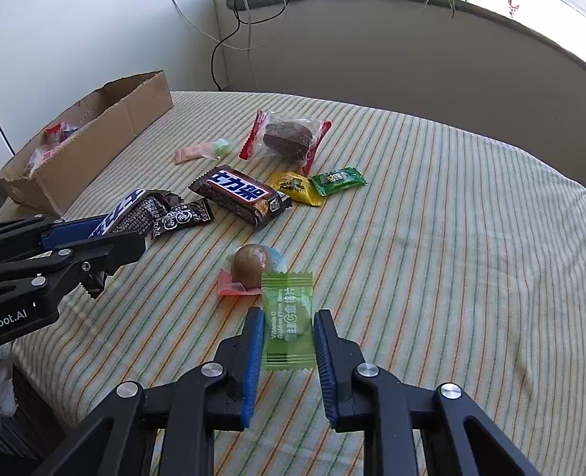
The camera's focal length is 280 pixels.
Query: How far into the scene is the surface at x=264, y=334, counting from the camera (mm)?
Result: 112 mm
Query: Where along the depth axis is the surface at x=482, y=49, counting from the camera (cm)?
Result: 38.3 cm
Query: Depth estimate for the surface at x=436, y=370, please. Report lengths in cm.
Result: 12.4 cm
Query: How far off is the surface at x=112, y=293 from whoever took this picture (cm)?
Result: 16.4 cm
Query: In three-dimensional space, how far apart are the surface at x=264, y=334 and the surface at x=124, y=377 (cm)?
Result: 9.7 cm
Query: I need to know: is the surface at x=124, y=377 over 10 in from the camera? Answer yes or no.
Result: no
